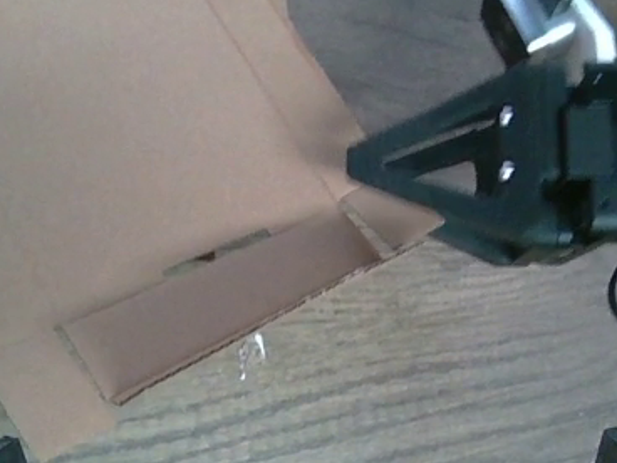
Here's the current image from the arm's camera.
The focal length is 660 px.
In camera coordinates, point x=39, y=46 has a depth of 10.7 inches.
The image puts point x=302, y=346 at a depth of 12.3 inches.
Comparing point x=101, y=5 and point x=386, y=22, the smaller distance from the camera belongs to point x=101, y=5.
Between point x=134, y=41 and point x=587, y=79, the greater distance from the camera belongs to point x=134, y=41.
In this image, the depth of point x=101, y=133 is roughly 10.4 inches.
